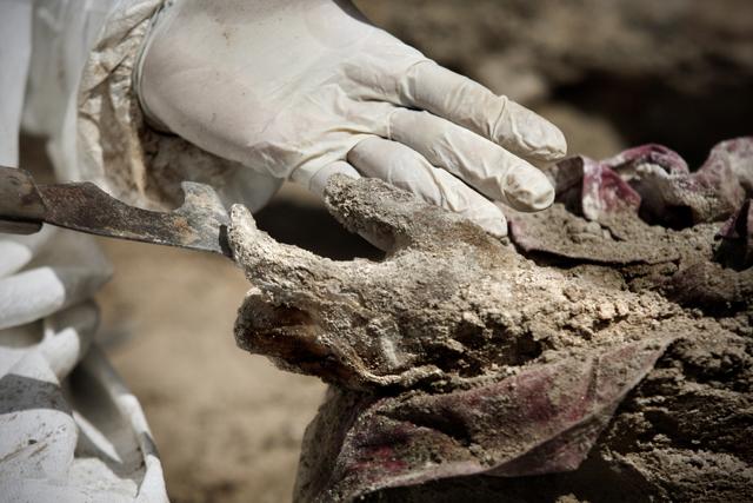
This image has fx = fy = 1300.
Please tell me the depth of the rusty trowel blade seen at (140, 222) as seen from the camera. (in mm)
Around 577 millimetres.
